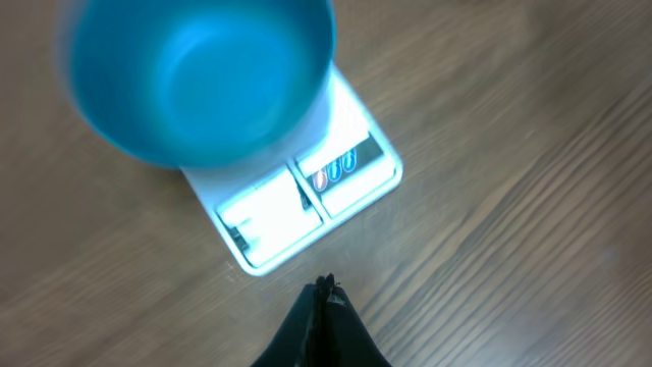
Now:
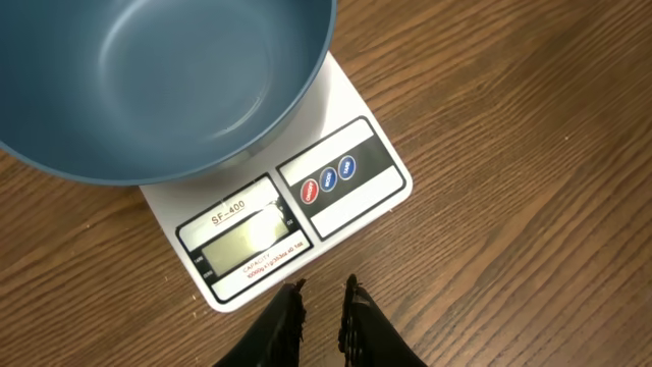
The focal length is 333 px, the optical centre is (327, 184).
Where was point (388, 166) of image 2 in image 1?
[381, 162]
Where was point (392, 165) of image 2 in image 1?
[385, 161]
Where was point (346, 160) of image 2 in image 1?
[349, 157]
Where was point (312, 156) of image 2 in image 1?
[321, 152]
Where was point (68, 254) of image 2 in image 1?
[134, 236]
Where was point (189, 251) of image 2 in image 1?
[229, 228]
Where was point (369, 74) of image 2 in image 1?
[365, 89]
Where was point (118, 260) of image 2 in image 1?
[172, 240]
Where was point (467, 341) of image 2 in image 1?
[451, 298]
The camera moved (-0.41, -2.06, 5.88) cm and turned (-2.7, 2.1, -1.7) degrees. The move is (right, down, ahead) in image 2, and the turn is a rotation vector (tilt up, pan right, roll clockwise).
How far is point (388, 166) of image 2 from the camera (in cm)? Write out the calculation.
Same point in image 1: (381, 162)
Lens distortion: small
Without the rotation = (381, 162) rotated by (2.7, -2.1, 1.7) degrees = (370, 148)
Parallax in x = 370 - 388 = -18 px
Pixels from centre = 370 - 327 = 43 px
Depth = (focal length × move right - pixels from centre × move ahead) / parallax = (333 × (-0.41) - 43 × 5.88) / (-18) = (-136.53 - 252.84) / (-18) = -389.37 / (-18) = 21.6 cm
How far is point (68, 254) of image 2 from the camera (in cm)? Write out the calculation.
Same point in image 1: (134, 236)
Lens distortion: small
Without the rotation = (134, 236) rotated by (2.7, -2.1, 1.7) degrees = (117, 215)
Parallax in x = 117 - 68 = 49 px
Pixels from centre = 117 - 327 = -210 px
Depth = (focal length × move right - pixels from centre × move ahead) / parallax = (333 × (-0.41) - (-210) × 5.88) / 49 = (-136.53 - (-1234.8)) / 49 = 1098.27 / 49 = 22.4 cm
